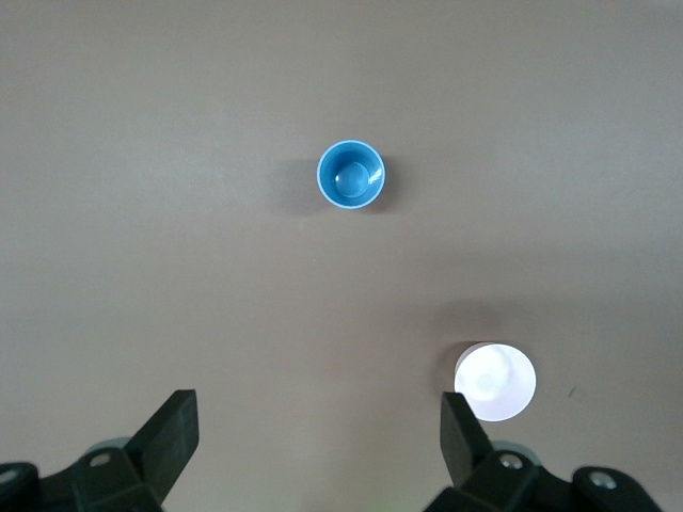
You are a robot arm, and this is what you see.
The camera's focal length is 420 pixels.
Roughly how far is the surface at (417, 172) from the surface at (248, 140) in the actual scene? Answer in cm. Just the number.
25.2
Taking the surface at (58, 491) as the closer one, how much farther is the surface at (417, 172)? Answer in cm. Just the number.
50.1
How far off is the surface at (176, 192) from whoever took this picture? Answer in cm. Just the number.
61.5
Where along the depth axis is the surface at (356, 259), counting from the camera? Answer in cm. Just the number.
62.3
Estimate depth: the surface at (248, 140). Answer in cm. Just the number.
60.3
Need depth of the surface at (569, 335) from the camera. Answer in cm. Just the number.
63.1
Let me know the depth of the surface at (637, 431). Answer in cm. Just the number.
64.9
